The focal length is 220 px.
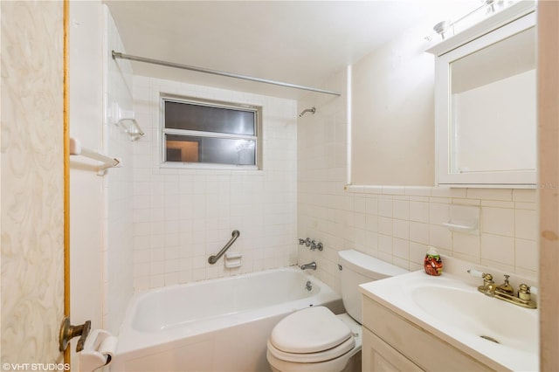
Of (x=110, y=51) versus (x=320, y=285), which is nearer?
(x=110, y=51)

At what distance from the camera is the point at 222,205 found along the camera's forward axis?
221 cm

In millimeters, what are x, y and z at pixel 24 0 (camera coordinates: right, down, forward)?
(-427, -310, 376)

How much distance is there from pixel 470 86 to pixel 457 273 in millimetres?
864

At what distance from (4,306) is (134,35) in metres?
1.66

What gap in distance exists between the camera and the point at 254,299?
220 centimetres

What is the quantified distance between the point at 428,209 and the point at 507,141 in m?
0.44

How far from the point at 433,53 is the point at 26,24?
1.44 meters

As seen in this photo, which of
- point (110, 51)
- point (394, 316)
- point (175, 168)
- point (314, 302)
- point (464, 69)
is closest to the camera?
point (394, 316)

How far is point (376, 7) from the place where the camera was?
1.19 m

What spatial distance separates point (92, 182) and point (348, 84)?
5.84 ft

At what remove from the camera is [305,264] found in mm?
2361

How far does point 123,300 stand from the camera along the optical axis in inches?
60.9

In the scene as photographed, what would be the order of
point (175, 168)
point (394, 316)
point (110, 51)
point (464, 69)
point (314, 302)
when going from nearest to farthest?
point (394, 316)
point (464, 69)
point (110, 51)
point (314, 302)
point (175, 168)

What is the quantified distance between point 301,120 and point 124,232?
189 cm

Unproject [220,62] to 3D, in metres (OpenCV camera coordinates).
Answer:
(-0.46, -0.97, 1.76)

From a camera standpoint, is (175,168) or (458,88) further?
(175,168)

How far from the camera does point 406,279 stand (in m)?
1.04

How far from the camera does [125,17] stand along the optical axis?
1.27 metres

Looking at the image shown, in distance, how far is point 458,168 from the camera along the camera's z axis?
41.0 inches

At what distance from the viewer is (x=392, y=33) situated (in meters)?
1.40

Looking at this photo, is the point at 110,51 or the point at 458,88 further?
the point at 110,51

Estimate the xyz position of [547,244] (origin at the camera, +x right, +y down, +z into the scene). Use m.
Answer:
(0.28, 0.06, 0.23)
